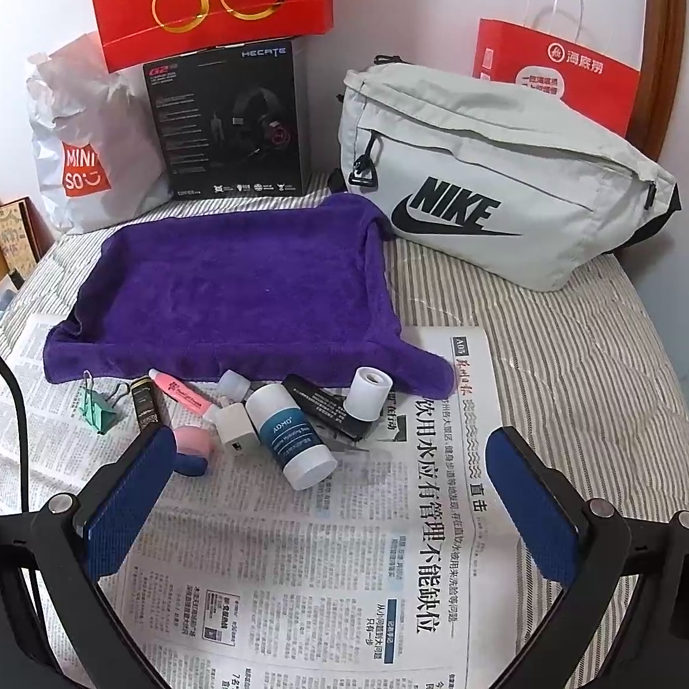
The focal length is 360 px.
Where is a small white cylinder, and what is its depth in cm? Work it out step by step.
Position in the image: (372, 385)
Edges: (358, 419), (377, 369)
Span in the image = √((377 − 358)² + (419 − 369)²) = 53 px
True span ≈ 4.0 cm
Distance from the camera = focal length × true span ÷ span in the image = 360 × 4.0 ÷ 53 = 27.2 cm
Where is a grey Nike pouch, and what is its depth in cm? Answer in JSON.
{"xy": [490, 174], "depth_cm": 32.2}
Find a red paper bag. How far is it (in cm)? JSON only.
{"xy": [598, 86], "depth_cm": 30.8}
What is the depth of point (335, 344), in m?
0.28
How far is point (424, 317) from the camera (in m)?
0.35
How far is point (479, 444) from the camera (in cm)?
25.7
